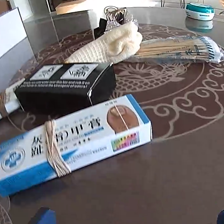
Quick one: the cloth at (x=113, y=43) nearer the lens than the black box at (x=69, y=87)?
no

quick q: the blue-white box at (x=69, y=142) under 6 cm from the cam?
no

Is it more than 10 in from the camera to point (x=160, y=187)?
no

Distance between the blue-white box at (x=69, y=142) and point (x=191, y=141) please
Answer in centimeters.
10.2 cm

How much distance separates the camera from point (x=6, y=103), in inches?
8.8 in

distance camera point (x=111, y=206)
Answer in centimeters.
12.7 cm

